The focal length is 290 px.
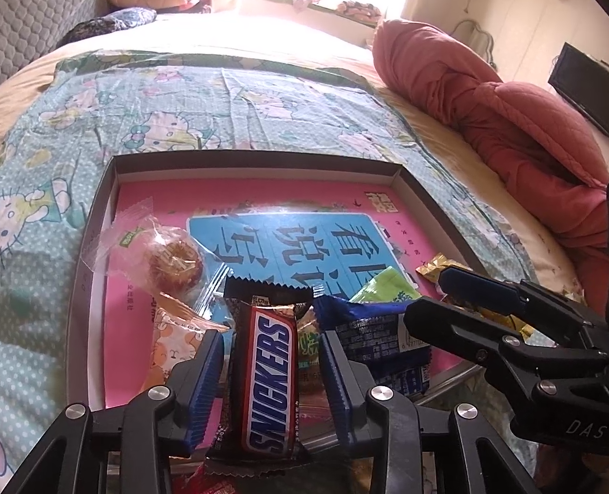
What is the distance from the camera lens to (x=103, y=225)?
0.542 ft

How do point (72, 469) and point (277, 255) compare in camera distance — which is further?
point (277, 255)

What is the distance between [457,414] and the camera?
64 mm

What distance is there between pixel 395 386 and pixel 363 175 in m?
0.227

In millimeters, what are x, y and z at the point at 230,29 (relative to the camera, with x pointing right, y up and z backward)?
(-243, 806, -819)

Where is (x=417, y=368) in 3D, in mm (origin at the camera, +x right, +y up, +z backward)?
(67, -68, -147)

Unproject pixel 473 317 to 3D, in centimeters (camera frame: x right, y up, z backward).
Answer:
(7.2, -2.8, -10.4)

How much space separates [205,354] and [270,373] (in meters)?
0.026

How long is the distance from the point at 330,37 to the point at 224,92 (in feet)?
3.770

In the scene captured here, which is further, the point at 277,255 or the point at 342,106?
the point at 342,106

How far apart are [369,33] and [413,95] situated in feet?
8.117

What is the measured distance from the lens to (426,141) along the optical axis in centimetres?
51.1

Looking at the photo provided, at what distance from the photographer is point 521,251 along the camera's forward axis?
1.152ft

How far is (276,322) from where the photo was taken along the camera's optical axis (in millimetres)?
114

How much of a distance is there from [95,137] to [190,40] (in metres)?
0.590

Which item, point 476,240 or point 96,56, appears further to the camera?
point 96,56

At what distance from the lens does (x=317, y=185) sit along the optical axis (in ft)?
0.929

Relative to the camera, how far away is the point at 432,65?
582 millimetres

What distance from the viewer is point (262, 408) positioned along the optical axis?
9.3cm

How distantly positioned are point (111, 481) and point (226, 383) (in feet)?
0.250

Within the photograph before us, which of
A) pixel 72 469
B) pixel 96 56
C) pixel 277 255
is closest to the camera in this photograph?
pixel 72 469

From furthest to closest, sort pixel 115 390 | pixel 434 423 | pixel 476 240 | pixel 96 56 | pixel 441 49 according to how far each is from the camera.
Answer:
1. pixel 441 49
2. pixel 96 56
3. pixel 476 240
4. pixel 115 390
5. pixel 434 423

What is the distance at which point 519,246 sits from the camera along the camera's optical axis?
14.04 inches
